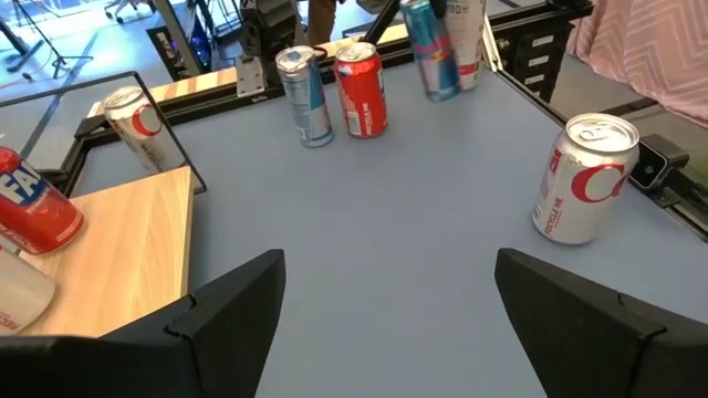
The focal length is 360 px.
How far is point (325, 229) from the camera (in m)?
0.43
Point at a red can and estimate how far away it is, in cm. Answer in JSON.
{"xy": [357, 64], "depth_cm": 46.3}
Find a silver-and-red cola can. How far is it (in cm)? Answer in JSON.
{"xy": [595, 149], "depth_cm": 28.9}
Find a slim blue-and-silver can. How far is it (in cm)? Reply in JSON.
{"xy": [295, 60], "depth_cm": 46.1}
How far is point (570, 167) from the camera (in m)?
0.30
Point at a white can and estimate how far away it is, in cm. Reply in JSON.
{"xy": [460, 18], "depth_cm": 51.8}
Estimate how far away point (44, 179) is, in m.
0.37
